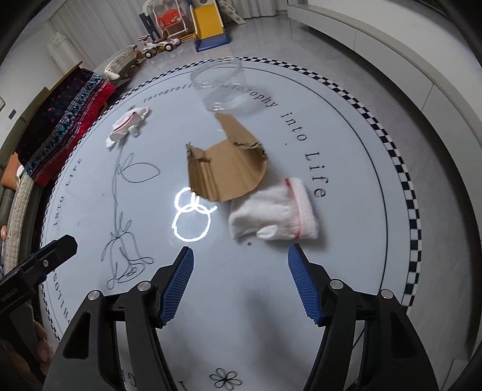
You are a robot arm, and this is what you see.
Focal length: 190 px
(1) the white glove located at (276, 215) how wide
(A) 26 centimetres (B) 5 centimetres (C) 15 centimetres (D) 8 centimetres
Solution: (B) 5 centimetres
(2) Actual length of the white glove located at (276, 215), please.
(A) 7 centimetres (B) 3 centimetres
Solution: (A) 7 centimetres
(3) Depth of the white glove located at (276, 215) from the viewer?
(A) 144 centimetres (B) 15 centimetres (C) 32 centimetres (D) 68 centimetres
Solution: (B) 15 centimetres
